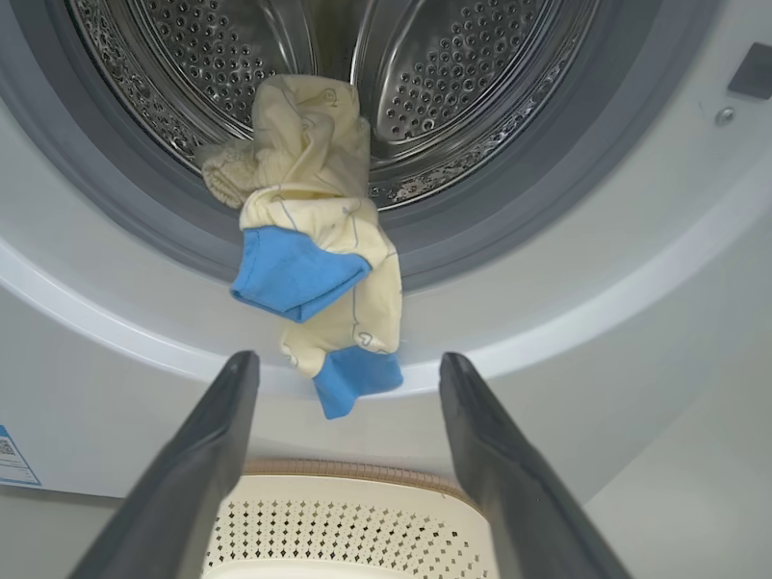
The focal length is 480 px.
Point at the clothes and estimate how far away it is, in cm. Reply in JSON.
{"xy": [321, 250], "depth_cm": 22.7}
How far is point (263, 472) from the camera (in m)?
0.36
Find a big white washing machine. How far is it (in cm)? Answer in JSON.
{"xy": [629, 250], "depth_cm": 25.5}
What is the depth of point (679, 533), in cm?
52.5
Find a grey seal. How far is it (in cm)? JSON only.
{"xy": [116, 184], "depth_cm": 23.9}
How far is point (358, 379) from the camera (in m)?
0.29
